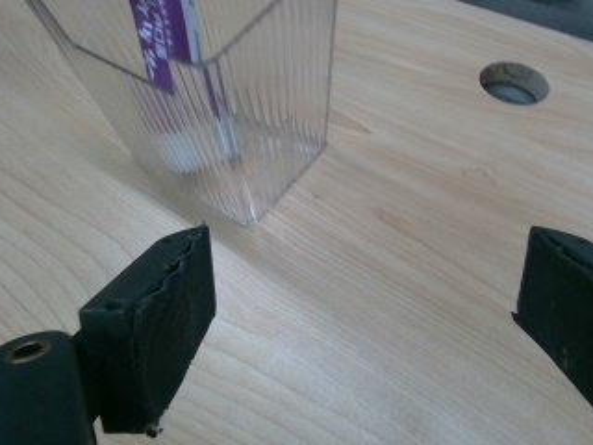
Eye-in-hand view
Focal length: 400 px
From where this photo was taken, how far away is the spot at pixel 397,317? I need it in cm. around 19.2 cm
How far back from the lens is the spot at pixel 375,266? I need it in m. around 0.208 m
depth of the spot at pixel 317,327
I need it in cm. around 19.3 cm
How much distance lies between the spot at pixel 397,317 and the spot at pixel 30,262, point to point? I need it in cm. around 19.4 cm
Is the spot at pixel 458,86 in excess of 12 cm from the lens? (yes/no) yes
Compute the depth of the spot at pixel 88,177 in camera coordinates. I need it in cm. around 25.6 cm
